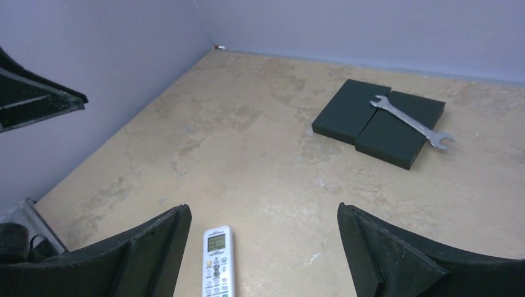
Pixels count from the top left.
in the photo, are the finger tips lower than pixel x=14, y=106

Yes.

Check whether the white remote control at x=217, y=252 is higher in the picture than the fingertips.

No.

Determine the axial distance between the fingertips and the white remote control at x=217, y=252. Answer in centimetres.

Roughly 9.7cm ahead of the tips.

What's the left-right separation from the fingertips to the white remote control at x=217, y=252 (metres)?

Close to 0.078m to the left.

